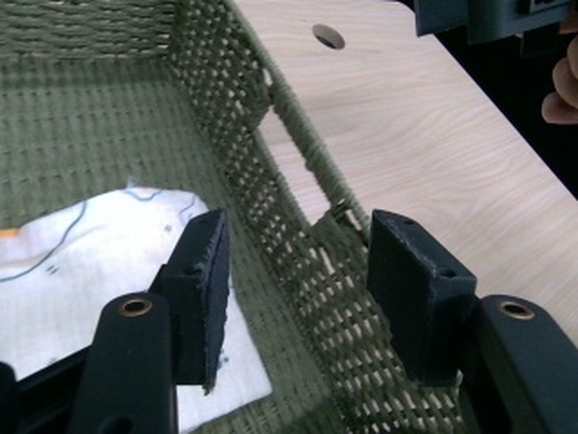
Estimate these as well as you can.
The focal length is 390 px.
**Question:** Quick one: depth of the cloth @ column 64, row 272?
**Answer:** 21.7 centimeters.

**Question:** Quick one: depth of the surface at column 349, row 398?
**Answer:** 25.7 centimeters.

**Question:** Quick one: depth of the surface at column 363, row 281?
**Answer:** 21.9 centimeters.

**Question:** Quick one: depth of the surface at column 212, row 324?
**Answer:** 7.9 centimeters.

